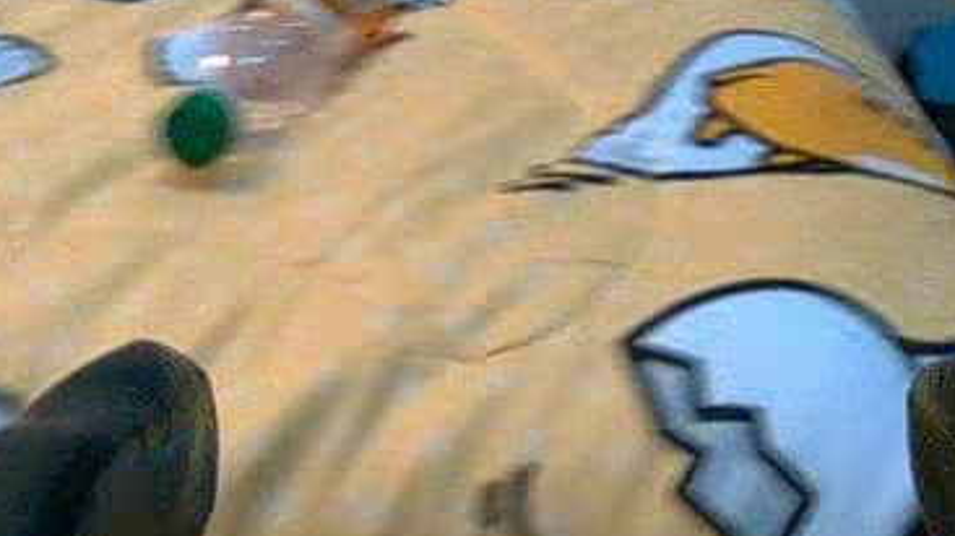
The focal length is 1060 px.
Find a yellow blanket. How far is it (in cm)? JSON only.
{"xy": [558, 323], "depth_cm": 35.4}
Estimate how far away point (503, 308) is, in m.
0.360
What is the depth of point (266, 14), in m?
0.483
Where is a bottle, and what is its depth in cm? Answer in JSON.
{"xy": [269, 63], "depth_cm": 45.7}
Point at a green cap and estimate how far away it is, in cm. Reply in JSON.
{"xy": [201, 128], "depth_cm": 41.6}
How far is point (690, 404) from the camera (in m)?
0.332
